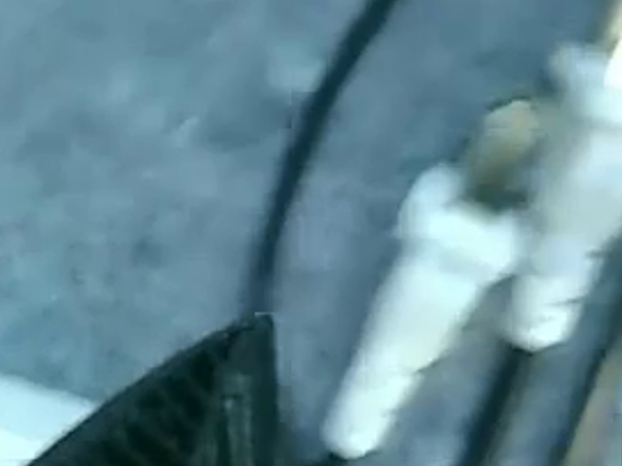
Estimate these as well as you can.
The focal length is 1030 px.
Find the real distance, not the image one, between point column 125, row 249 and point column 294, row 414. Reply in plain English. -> From point column 125, row 249 to point column 294, row 414 it is 37 mm.
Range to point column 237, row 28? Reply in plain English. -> From the viewpoint of this photo, point column 237, row 28 is 158 mm away.
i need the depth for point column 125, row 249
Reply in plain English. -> The picture puts point column 125, row 249 at a depth of 164 mm.
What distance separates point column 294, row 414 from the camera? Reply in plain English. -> The range from the camera to point column 294, row 414 is 162 mm.
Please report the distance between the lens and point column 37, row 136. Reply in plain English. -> Looking through the camera, point column 37, row 136 is about 164 mm away.
